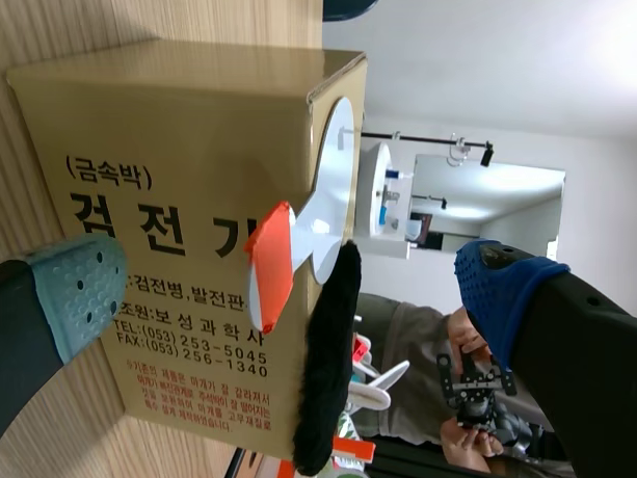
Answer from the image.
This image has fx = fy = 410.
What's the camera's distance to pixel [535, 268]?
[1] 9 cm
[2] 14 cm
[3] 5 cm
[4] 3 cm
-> 1
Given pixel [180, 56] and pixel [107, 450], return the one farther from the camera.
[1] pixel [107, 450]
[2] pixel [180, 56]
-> 1
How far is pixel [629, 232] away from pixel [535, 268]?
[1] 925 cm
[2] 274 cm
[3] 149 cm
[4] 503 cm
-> 2
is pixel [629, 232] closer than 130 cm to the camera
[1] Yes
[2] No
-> 2
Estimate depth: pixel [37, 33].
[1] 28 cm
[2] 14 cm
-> 2
